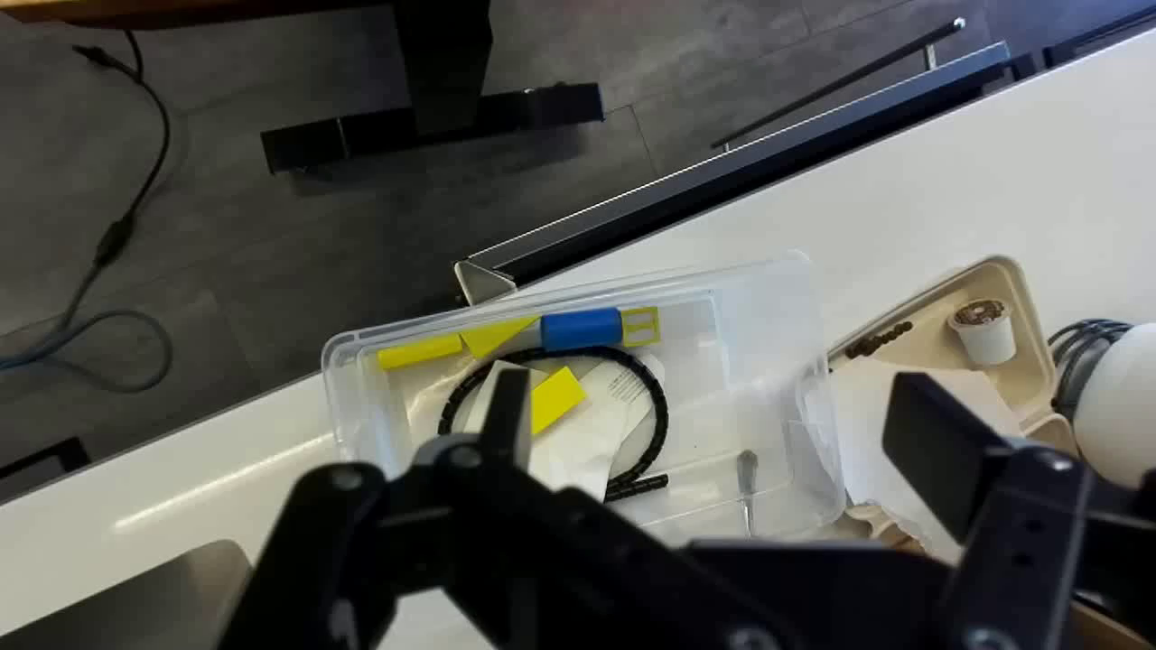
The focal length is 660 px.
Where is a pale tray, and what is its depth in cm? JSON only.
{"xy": [931, 311], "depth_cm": 60.3}
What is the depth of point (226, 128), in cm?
126.7
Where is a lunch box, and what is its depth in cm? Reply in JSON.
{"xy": [755, 398], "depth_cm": 58.4}
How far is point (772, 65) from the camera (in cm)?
150.4
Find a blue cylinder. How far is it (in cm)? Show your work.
Position in the image: (582, 329)
Endpoints: (540, 333), (622, 325)
Size in the image = sqrt((622 - 540)^2 + (333 - 325)^2) = 82 px
Physical size: about 6.5 cm
Depth = focal length * physical size / size in the image = 660 * 6.5 / 82 = 52.3 cm
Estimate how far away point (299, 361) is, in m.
1.339
